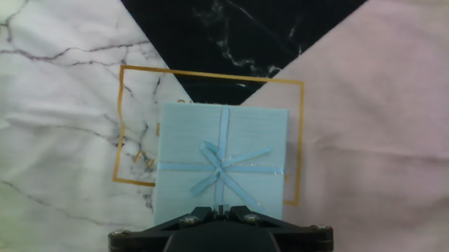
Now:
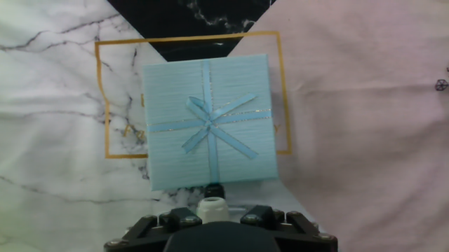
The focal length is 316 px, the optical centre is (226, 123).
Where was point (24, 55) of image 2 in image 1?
[50, 68]
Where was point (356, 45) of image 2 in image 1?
[378, 107]
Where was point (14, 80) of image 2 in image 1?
[36, 91]
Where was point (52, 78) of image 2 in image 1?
[74, 94]
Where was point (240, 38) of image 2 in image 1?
[264, 82]
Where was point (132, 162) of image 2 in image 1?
[138, 188]
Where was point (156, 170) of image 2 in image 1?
[160, 207]
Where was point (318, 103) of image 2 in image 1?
[332, 159]
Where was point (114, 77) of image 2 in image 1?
[134, 102]
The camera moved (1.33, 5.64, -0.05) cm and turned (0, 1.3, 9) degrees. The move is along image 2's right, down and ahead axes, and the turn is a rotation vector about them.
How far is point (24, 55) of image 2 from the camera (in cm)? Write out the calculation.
Match in image 1: (50, 68)
Lens distortion: small
Corrected for the turn = (50, 68) rotated by (0, -1.3, -9) degrees = (34, 96)
Disparity in y = 96 − 55 = 41 px
Pixels from centre = 96 − 123 = -27 px
Depth = (focal length × move down − pixels from centre × move ahead) / disparity = (316 × 5.64 − (-27) × (-0.05)) / 41 = (1782.24 − 1.35) / 41 = 1780.89 / 41 = 43.4 cm
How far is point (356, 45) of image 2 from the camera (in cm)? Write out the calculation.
Match in image 1: (378, 107)
Lens distortion: small
Corrected for the turn = (378, 107) rotated by (0, -1.3, -9) degrees = (365, 84)
Disparity in y = 84 − 45 = 39 px
Pixels from centre = 84 − 123 = -39 px
Depth = (focal length × move down − pixels from centre × move ahead) / disparity = (316 × 5.64 − (-39) × (-0.05)) / 39 = (1782.24 − 1.95) / 39 = 1780.29 / 39 = 45.6 cm
